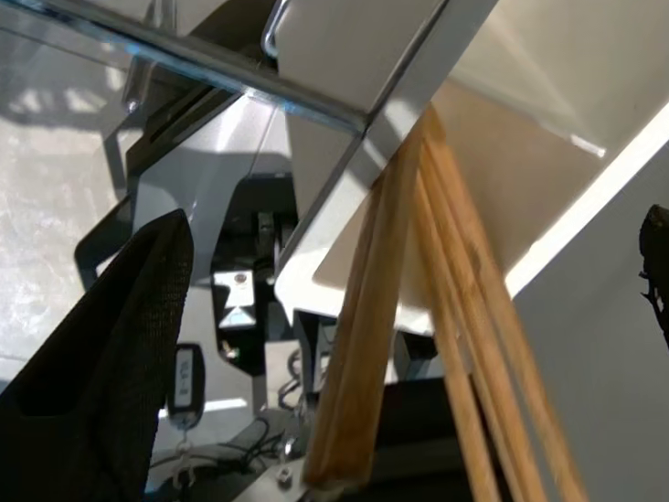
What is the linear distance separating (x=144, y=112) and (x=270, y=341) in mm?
358

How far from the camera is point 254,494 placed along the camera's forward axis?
1.245 feet

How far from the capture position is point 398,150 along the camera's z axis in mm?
150

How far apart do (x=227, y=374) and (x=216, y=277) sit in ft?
0.54

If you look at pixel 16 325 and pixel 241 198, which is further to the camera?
pixel 16 325

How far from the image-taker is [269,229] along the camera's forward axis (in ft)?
2.13

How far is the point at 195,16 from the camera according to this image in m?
0.69

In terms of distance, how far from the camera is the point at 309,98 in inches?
5.35

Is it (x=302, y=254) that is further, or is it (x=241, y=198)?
(x=241, y=198)

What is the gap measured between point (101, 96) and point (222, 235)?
0.864 feet

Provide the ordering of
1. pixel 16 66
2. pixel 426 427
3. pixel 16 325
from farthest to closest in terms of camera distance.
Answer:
pixel 16 325, pixel 16 66, pixel 426 427

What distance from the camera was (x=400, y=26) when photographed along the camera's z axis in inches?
5.70

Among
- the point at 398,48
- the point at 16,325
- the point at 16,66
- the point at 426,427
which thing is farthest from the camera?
the point at 16,325

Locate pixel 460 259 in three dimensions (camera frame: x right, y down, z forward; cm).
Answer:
(3.6, 0.2, 16.9)

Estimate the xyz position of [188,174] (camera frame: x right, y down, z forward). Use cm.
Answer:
(-13.1, -6.9, 54.6)

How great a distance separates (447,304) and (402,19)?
0.259 feet

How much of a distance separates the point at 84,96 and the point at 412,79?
2.310 ft

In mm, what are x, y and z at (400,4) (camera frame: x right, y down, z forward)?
(17, -62, 150)

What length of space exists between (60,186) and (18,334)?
32.3 cm

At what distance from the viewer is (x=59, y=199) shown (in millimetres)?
833

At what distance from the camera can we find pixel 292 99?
13.5cm

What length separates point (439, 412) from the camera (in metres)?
0.46

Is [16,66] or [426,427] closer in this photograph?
[426,427]
